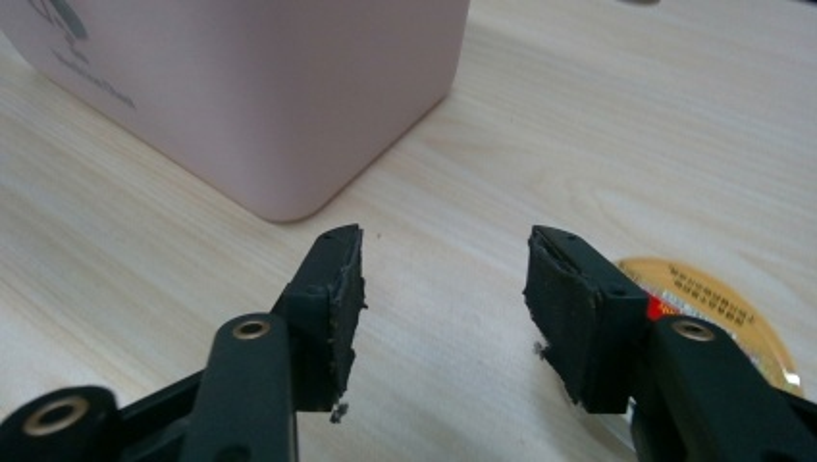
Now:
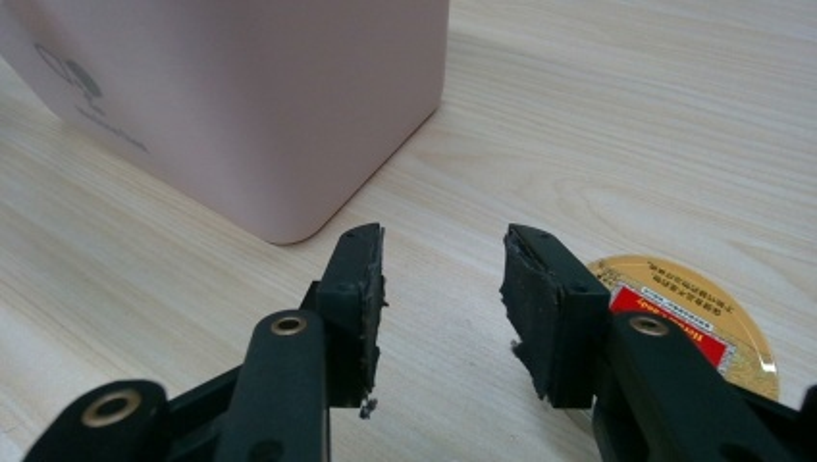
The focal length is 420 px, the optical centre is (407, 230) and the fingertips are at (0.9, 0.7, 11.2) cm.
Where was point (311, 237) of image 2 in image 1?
[310, 216]
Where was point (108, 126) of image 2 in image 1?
[91, 76]
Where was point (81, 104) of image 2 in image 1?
[61, 49]
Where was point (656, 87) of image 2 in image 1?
[666, 95]
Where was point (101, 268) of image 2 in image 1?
[71, 233]
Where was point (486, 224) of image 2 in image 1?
[496, 217]
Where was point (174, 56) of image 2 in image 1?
out of view
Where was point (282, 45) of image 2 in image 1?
out of view
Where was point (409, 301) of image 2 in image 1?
[413, 291]
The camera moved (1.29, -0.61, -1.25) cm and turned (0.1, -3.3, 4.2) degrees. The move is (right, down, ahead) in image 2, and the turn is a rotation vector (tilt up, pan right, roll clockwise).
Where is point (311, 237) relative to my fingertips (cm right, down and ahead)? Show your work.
Same point in image 1: (310, 216)
Lens distortion: small
Corrected for the turn = (310, 216) rotated by (-0.1, 3.3, -4.2) degrees = (334, 223)
Disparity in x = 334 - 311 = 23 px
Pixels from centre = 334 - 407 = -73 px
Depth = (focal length * move right - pixels from centre * move ahead) / disparity = (420 * 1.29 - (-73) * (-1.25)) / 23 = (541.8 - 91.25) / 23 = 450.55 / 23 = 19.6 cm
Right of the camera = (x - centre x) * depth / focal length = (311 - 407) * 19.6 / 420 = -4.5 cm
Down from the camera = (y - centre y) * depth / focal length = (237 - 230) * 19.6 / 420 = 0.3 cm
Offset = (right, down, depth) - fingertips = (-4.5, 0.3, 19.6) - (0.9, 0.7, 11.2) = (-5.4, -0.4, 8.4) cm
Would the fingertips close on that exact spot? no
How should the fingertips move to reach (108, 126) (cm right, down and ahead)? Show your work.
Same point in image 1: (91, 76)
Lens distortion: small
Corrected for the turn = (91, 76) rotated by (-0.1, 3.3, -4.2) degrees = (118, 105)
Disparity in y = 105 - 126 = -21 px
Pixels from centre = 105 - 230 = -125 px
Depth = (focal length * move down - pixels from centre * move ahead) / disparity = (420 * (-0.61) - (-125) * (-1.25)) / (-21) = (-256.2 - 156.25) / (-21) = -412.45 / (-21) = 19.6 cm
Right of the camera ~ -14.1 cm
Down from the camera ~ -4.9 cm
Offset = (right, down, depth) - fingertips = (-14.1, -4.9, 19.6) - (0.9, 0.7, 11.2) = (-15.0, -5.6, 8.4) cm
Would the fingertips close on that exact spot? no
